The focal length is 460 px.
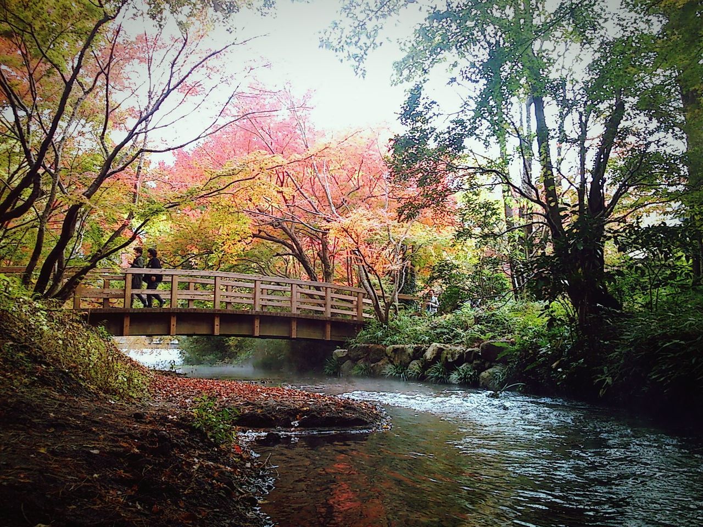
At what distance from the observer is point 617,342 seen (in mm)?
6707

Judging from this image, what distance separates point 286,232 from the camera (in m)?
15.8

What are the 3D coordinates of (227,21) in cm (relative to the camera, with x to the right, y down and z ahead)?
(-198, -384, 728)

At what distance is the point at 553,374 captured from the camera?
7953 mm

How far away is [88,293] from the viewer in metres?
11.2

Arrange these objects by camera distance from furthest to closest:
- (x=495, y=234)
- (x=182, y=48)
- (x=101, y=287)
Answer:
(x=101, y=287) > (x=495, y=234) > (x=182, y=48)

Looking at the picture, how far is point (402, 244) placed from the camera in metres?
14.3

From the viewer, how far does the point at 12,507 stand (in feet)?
5.33

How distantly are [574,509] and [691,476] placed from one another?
4.66ft

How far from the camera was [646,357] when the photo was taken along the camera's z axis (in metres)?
6.25

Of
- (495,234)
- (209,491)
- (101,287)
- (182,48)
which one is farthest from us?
(101,287)

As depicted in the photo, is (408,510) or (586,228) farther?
(586,228)

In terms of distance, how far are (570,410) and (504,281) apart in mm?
5568

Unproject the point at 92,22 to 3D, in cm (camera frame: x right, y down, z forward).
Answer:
(-329, -306, 583)

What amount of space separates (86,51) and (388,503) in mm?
6765

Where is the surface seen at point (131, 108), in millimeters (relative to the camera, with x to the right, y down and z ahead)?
(-3810, -2678, 7938)

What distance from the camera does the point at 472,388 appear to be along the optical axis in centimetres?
947

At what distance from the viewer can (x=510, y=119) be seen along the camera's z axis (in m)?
8.39

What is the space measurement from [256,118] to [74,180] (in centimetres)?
753

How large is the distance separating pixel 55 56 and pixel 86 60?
2.39 ft

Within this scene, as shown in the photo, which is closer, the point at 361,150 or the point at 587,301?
the point at 587,301

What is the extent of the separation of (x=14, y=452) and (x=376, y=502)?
6.75 feet

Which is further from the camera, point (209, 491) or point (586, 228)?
point (586, 228)
